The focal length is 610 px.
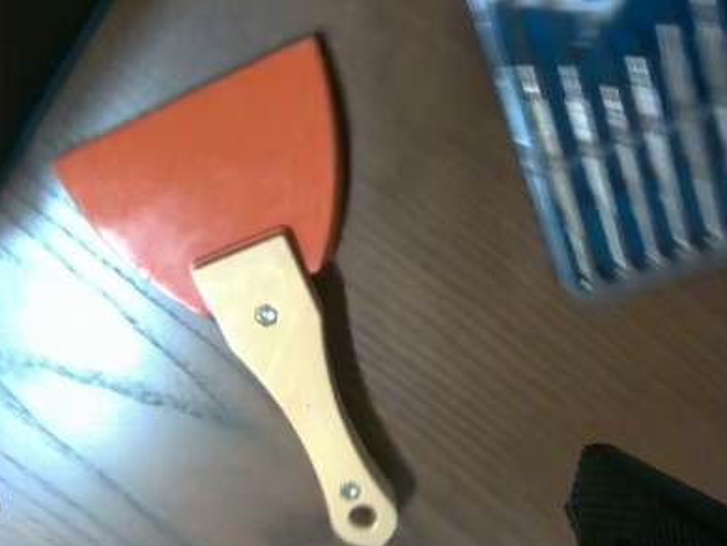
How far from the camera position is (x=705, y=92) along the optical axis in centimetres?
20.1

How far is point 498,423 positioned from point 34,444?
0.606 ft

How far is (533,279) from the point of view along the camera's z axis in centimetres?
22.0

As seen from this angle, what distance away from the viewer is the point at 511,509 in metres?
0.251

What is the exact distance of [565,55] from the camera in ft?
0.641

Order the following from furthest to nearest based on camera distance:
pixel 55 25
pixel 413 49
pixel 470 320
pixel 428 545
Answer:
pixel 428 545 → pixel 470 320 → pixel 413 49 → pixel 55 25

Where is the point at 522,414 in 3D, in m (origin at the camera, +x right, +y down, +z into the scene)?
(0.058, 0.053, 0.237)

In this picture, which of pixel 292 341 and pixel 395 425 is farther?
pixel 395 425

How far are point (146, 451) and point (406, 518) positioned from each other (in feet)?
0.357

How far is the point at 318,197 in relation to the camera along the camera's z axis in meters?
0.197

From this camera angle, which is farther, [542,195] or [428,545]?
[428,545]

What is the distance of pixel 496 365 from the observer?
0.753ft

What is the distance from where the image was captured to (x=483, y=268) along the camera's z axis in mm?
217

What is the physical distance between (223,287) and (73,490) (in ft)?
0.398

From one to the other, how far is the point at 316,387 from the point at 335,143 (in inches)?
3.32

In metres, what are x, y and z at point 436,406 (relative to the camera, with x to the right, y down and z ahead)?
(0.026, 0.050, 0.234)

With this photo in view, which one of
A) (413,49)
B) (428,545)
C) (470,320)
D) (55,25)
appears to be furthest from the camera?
(428,545)

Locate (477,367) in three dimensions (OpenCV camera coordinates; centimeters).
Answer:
(4.0, 3.4, 23.0)

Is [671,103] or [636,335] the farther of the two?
[636,335]

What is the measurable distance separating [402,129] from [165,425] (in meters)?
0.143

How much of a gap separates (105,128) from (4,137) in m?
0.032

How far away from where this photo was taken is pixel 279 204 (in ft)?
0.648

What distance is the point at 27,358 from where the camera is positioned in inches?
8.62
